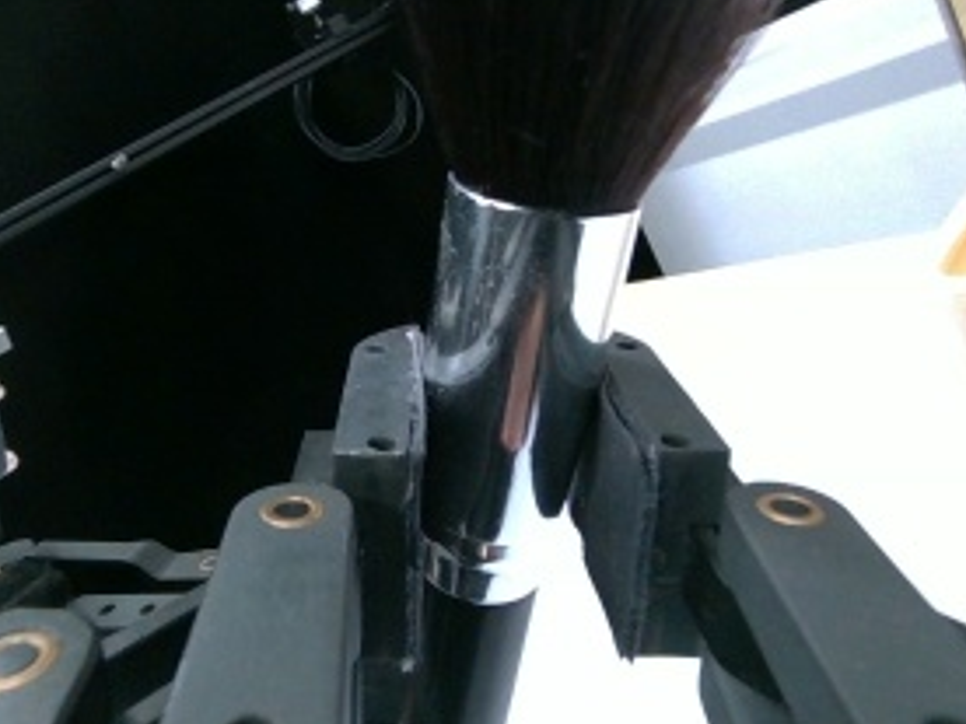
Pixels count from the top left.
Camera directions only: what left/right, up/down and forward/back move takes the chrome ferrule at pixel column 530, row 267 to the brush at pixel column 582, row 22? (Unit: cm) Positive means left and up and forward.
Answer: (0, 2, -1)
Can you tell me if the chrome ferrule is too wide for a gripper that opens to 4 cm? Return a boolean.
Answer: false
